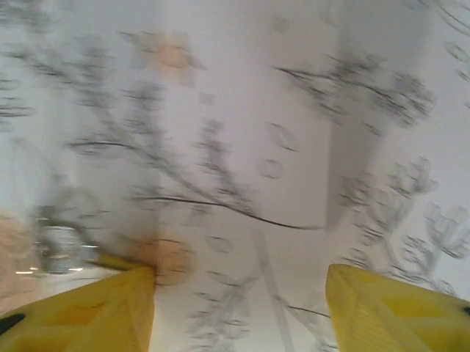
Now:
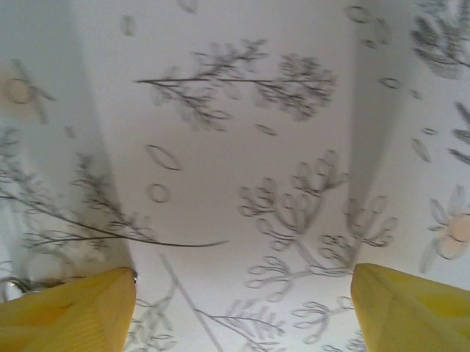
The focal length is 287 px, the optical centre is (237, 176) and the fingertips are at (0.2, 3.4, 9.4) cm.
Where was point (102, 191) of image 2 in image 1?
[223, 157]
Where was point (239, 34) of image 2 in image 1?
[365, 49]
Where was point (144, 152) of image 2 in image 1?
[268, 129]
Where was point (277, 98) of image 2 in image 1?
[387, 105]
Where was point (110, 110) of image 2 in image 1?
[248, 87]
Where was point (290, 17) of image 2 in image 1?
[407, 45]
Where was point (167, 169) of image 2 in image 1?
[283, 148]
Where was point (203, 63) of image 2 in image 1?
[333, 65]
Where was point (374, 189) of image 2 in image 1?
[456, 200]
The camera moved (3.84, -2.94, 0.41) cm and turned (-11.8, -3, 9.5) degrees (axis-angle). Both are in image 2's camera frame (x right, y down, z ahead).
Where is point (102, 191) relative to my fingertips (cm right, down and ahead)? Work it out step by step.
In image 1: (223, 157)
Lens distortion: small
With the camera's turn undone = (223, 157) rotated by (11.8, 3, -9.5) degrees = (230, 98)
Shift in x = 230 - 102 = 128 px
Pixels from centre = 230 - 237 = -7 px
Depth = (focal length * move right - pixels from centre * move ahead) / shift = (287 * 3.84 - (-7) * 0.41) / 128 = (1102.08 - (-2.87)) / 128 = 1104.95 / 128 = 8.6 cm
Right of the camera = (x - centre x) * depth / focal length = (102 - 237) * 8.6 / 287 = -4.0 cm
Down from the camera = (y - centre y) * depth / focal length = (191 - 176) * 8.6 / 287 = 0.4 cm
From the fingertips = (right, down, depth) - fingertips = (-4.0, 0.4, 8.6) - (0.2, 3.4, 9.4) = (-4.2, -3.0, -0.8) cm
Would closing now pinch that exact spot? no
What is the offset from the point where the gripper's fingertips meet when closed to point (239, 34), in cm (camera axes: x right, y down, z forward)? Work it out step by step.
In image 1: (365, 49)
Lens distortion: small
With the camera's turn undone = (365, 49) rotated by (11.8, 3, -9.5) degrees = (370, -60)
Shift in x = 370 - 239 = 131 px
Pixels from centre = 370 - 237 = 133 px
Depth = (focal length * move right - pixels from centre * move ahead) / shift = (287 * 3.84 - 133 * 0.41) / 131 = (1102.08 - 54.53) / 131 = 1047.55 / 131 = 8.0 cm
Right of the camera = (x - centre x) * depth / focal length = (239 - 237) * 8.0 / 287 = 0.1 cm
Down from the camera = (y - centre y) * depth / focal length = (34 - 176) * 8.0 / 287 = -4.0 cm
From the fingertips = (right, down, depth) - fingertips = (0.1, -4.0, 8.0) - (0.2, 3.4, 9.4) = (-0.1, -7.4, -1.4) cm
Would closing now pinch that exact spot? no
